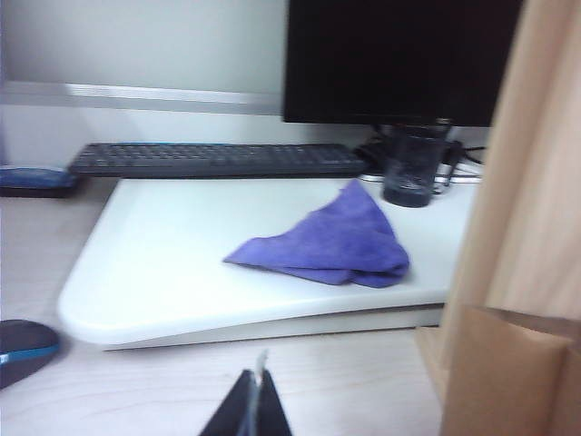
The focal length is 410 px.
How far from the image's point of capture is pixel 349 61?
62.8cm

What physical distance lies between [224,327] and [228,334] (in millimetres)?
11

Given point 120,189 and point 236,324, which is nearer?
point 236,324

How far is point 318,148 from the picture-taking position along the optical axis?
0.713 meters

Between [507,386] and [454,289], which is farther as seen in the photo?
[454,289]

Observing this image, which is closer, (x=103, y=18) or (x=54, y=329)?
(x=54, y=329)

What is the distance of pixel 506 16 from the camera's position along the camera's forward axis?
24.81 inches

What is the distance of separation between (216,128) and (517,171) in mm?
534

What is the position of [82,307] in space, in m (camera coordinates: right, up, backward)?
(-0.171, -0.070, -0.328)

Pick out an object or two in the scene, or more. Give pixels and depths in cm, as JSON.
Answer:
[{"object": "purple cloth", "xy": [331, 245], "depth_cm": 37.9}, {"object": "counter", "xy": [182, 391], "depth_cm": 32.3}, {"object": "paper bag", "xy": [508, 372], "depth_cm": 21.3}]

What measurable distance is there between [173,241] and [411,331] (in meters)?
0.260

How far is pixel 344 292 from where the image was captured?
367mm

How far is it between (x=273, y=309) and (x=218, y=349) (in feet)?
0.222

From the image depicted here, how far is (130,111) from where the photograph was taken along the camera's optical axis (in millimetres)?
672

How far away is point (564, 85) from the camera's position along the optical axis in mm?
206

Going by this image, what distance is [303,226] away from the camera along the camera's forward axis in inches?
16.14

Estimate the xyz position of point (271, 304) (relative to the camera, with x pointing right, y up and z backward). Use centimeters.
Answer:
(-2.2, -7.2, -34.7)

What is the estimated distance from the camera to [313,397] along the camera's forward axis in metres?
0.328
